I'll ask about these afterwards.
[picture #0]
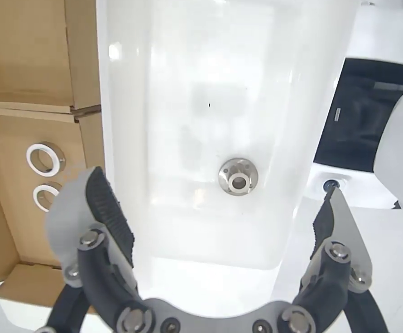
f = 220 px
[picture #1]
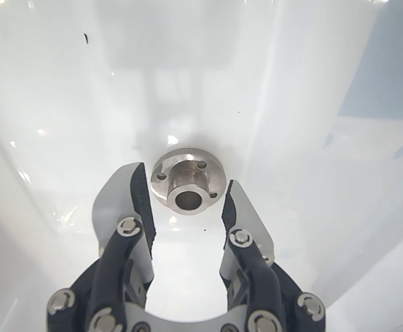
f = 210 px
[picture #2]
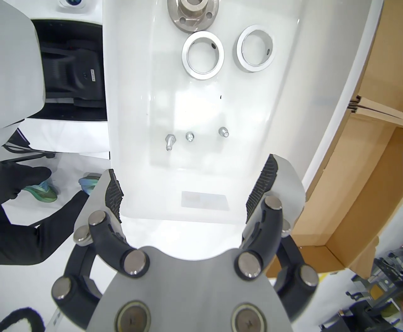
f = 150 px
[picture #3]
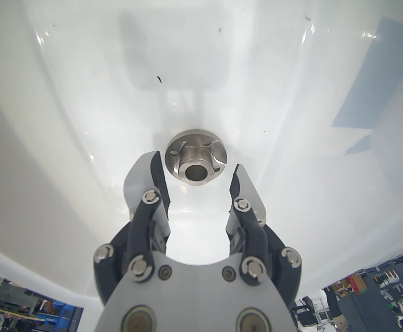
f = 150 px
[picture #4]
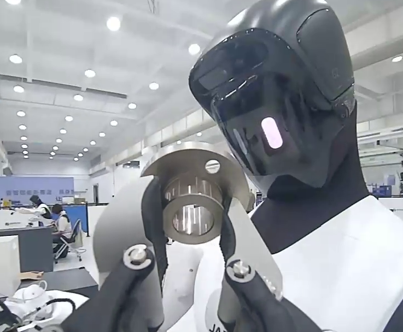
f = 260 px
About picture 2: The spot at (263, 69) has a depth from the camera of 17.8 centimetres.
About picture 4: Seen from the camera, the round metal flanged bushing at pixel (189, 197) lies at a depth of 12.5 centimetres.
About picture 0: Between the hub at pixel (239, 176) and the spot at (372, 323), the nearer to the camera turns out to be the spot at (372, 323).
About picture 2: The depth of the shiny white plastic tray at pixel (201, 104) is 20.6 centimetres.
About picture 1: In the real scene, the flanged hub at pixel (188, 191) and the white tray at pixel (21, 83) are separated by 12.1 centimetres, point to point.
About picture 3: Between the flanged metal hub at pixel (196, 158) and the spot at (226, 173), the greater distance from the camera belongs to the spot at (226, 173).
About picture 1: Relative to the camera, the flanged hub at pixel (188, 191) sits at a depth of 14.6 centimetres.
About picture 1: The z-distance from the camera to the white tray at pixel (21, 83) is 11.4 centimetres.
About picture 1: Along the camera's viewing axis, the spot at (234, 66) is 12.2 centimetres out.
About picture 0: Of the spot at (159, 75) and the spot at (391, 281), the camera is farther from the spot at (391, 281).
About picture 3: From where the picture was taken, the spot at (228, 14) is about 8.2 centimetres away.
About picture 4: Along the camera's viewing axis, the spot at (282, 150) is 31.3 centimetres out.
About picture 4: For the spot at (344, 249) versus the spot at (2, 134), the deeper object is the spot at (2, 134).
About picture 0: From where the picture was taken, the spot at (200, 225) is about 34.5 centimetres away.
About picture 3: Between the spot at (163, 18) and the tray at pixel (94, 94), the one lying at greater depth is the tray at pixel (94, 94).
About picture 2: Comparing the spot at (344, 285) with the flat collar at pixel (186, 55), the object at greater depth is the spot at (344, 285).
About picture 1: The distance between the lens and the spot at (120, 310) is 5.6 centimetres.
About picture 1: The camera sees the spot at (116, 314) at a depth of 5.4 centimetres.
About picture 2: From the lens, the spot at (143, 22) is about 16.3 centimetres away.
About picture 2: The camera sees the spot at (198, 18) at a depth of 15.6 centimetres.
